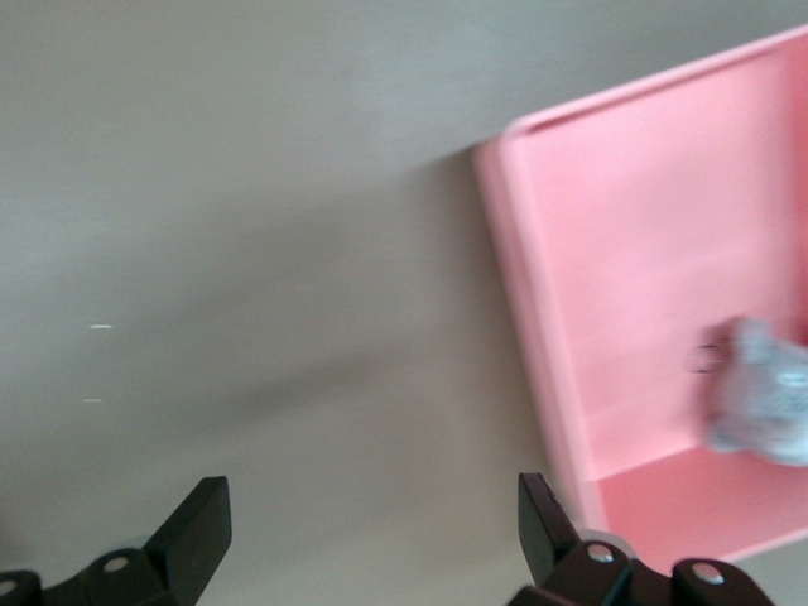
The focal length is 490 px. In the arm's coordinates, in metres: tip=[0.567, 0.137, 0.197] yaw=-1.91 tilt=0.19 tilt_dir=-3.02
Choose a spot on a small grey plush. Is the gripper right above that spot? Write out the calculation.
Small grey plush: at (763, 403)
Spot straight below the gripper: (366, 310)
Gap right in the picture ≈ 0.277 m
Gap up in the picture ≈ -0.061 m
Picture right, in the arm's axes = (cos(yaw), sin(yaw)) = (cos(-1.91), sin(-1.91)) = (-0.333, -0.943)
Picture up, in the arm's axes = (-sin(yaw), cos(yaw)) = (0.943, -0.333)
Move = gap right × picture right + gap up × picture up = 0.277 × (-0.333, -0.943) + (-0.061) × (0.943, -0.333) = (-0.150, -0.241) m
Goal = tip + move = (0.567, 0.137) + (-0.150, -0.241) = (0.417, -0.104) m
Distance to move = √((-0.150)² + (-0.241)²) = 0.284 m
Lined up (within 0.02 m)? 0.284 ≥ 0.02, so no
